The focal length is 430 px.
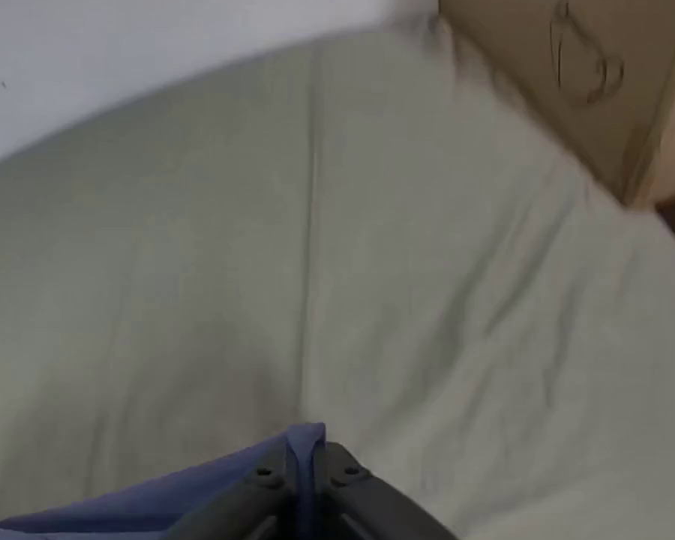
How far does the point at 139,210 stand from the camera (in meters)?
0.545

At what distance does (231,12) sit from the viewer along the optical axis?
696 mm

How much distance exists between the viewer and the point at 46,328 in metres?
0.452

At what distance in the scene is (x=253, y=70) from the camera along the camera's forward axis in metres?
0.726

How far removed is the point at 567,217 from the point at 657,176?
0.413 ft

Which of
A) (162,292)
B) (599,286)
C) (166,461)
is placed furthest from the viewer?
(162,292)

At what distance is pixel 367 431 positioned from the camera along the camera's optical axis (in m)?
0.344

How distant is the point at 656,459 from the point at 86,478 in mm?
536

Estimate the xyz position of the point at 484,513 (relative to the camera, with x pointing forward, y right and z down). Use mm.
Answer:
(293, 120, 192)

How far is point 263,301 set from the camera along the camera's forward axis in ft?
1.416

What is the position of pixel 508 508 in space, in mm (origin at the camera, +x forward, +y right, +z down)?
(292, 141, 190)

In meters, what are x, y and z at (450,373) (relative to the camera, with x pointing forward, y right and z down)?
(0.364, 0.101, 0.091)

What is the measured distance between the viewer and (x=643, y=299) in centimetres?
37.6

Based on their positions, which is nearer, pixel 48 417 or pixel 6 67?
pixel 48 417

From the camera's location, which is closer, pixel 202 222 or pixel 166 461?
pixel 166 461

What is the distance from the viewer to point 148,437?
0.360m

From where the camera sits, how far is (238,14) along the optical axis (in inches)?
27.69

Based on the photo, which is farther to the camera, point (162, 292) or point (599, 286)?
point (162, 292)

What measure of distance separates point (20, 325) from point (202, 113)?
0.440m

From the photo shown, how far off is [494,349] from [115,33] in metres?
0.817

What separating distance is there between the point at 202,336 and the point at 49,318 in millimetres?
233

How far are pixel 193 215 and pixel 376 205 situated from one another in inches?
9.08

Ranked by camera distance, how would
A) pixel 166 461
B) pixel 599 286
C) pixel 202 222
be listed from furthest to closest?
pixel 202 222
pixel 599 286
pixel 166 461
